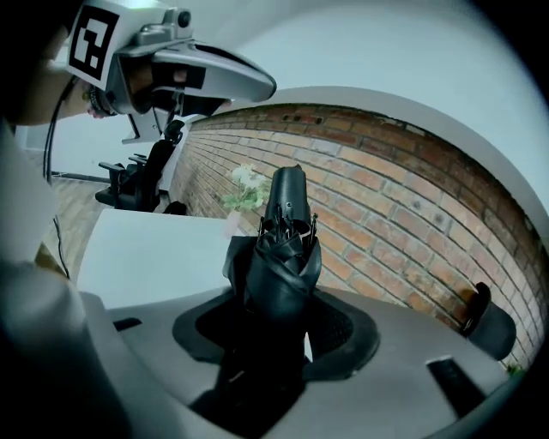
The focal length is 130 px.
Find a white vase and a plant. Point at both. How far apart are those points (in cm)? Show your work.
White vase: at (233, 219), depth ≈ 53.5 cm
Plant: at (252, 185), depth ≈ 51.3 cm
Gap across the image ≈ 16.3 cm
Depth gap = 53.5 - 51.3 = 2.2 cm
Straight-line distance = sqrt(gap across the image^2 + depth gap^2) = sqrt(16.3^2 + 2.2^2) = 16.4 cm
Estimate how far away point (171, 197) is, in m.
1.82
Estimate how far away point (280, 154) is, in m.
0.56
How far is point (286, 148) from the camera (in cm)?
55.0
